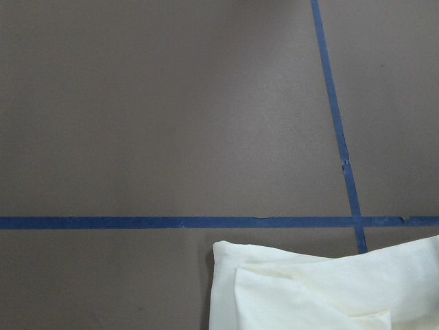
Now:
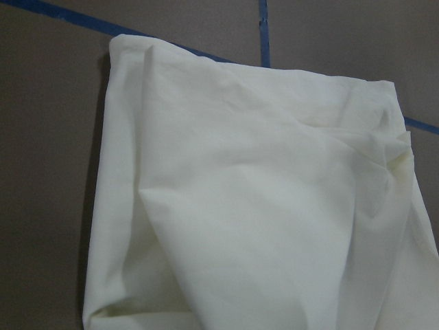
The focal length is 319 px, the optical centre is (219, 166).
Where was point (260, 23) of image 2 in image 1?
[343, 167]
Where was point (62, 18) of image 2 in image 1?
[183, 226]
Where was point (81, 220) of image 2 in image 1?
out of view
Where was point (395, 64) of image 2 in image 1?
out of view
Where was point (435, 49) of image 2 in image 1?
out of view
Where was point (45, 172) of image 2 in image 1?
out of view
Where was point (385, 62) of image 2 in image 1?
out of view
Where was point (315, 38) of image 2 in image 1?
[402, 162]
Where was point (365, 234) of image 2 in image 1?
out of view
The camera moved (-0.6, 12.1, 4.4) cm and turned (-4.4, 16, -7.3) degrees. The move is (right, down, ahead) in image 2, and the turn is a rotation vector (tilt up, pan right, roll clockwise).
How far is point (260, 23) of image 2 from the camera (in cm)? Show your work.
Same point in image 1: (343, 167)
Lens distortion: small
Without the rotation = (343, 167) rotated by (4.4, -16, 7.3) degrees = (249, 152)
Disparity in y = 152 − 23 = 129 px
Pixels from centre = 152 − 166 = -14 px
Depth = (focal length × move down − pixels from centre × move ahead) / disparity = (319 × 12.1 − (-14) × 4.4) / 129 = (3859.9 − (-61.6)) / 129 = 3921.5 / 129 = 30.4 cm
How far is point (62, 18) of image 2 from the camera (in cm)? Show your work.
Same point in image 1: (183, 226)
Lens distortion: small
Without the rotation = (183, 226) rotated by (4.4, -16, 7.3) degrees = (82, 193)
Disparity in y = 193 − 18 = 175 px
Pixels from centre = 193 − 166 = 27 px
Depth = (focal length × move down − pixels from centre × move ahead) / disparity = (319 × 12.1 − 27 × 4.4) / 175 = (3859.9 − 118.8) / 175 = 3741.1 / 175 = 21.4 cm
